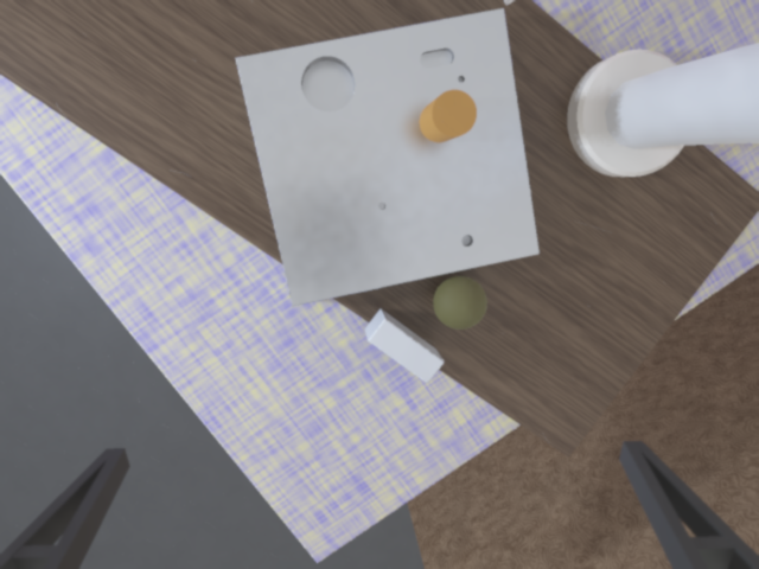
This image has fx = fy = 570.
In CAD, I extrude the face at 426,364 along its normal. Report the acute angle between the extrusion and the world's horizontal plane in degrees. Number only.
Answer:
90
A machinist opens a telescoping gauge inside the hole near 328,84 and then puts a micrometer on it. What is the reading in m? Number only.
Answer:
0.036
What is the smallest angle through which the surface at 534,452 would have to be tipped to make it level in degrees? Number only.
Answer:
90
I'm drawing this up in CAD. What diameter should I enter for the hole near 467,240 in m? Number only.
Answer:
0.009
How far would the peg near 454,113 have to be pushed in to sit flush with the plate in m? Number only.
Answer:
0.047
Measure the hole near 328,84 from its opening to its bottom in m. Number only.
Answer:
0.014
